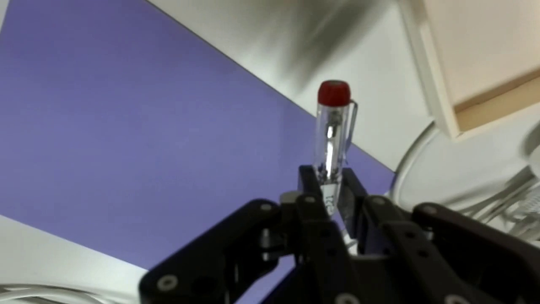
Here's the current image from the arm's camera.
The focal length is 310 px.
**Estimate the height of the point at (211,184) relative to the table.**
It's 0.0 in up.

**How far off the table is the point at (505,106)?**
It's 0.9 in up.

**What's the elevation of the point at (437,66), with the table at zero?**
It's 0.8 in up.

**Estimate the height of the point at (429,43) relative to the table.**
It's 0.6 in up.

